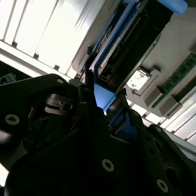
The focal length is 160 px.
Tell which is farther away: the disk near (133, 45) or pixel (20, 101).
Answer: disk near (133, 45)
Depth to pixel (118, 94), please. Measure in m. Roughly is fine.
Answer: 0.14
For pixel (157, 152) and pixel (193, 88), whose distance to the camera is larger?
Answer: pixel (193, 88)
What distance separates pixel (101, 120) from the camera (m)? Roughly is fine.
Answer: 0.09
